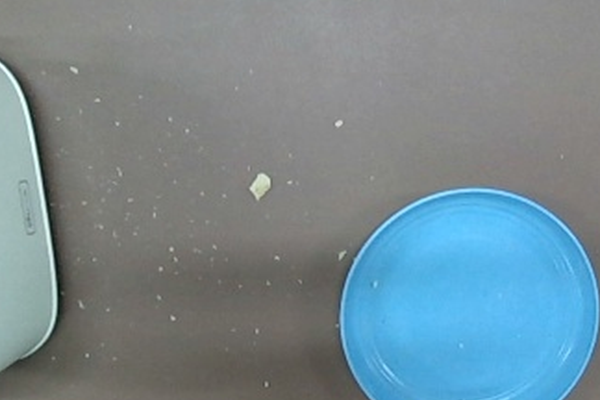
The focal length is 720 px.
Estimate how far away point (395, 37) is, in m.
0.532
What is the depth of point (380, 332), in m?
0.561
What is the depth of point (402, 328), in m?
0.563
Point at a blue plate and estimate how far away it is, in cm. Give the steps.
Pixel: (471, 302)
Edges: (341, 314), (599, 314)
Size in the image = 599 - 341 = 258 px
Physical size ≈ 19.8 cm
Distance from the camera = focal length * physical size / size in the image = 720 * 19.8 / 258 = 55.3 cm
